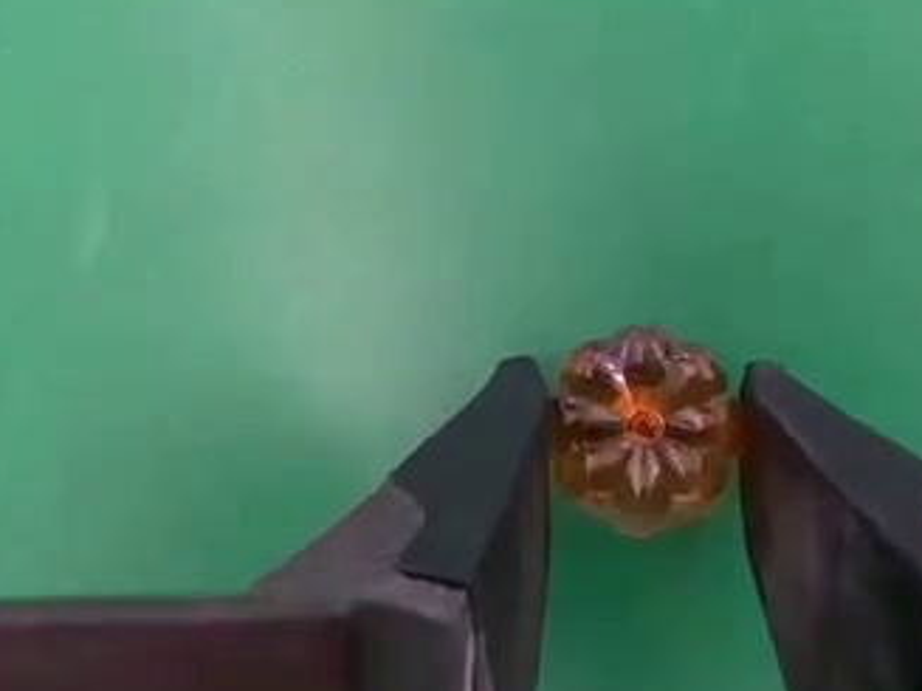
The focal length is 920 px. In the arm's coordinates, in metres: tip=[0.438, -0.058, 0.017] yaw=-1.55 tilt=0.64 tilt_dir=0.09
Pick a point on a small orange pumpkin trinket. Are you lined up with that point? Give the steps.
Small orange pumpkin trinket: pixel (644, 430)
Going straight down, the gripper lands at: (645, 412)
Gap right in the image ≈ 0.000 m
Gap up in the image ≈ -0.003 m
Image right, in the arm's axes = (cos(yaw), sin(yaw)) = (cos(-1.55), sin(-1.55)) = (0.021, -1.000)
Image up, in the arm's axes = (-sin(yaw), cos(yaw)) = (1.000, 0.021)
Move = gap right × image right + gap up × image up = 0.000 × (0.021, -1.000) + (-0.003) × (1.000, 0.021) = (-0.003, 0.000) m
New position = tip + move = (0.438, -0.058) + (-0.003, 0.000) = (0.435, -0.058) m
Length of the move = √((-0.003)² + 0.000²) = 0.003 m
Lined up (within 0.02 m)? 0.003 < 0.02, so yes
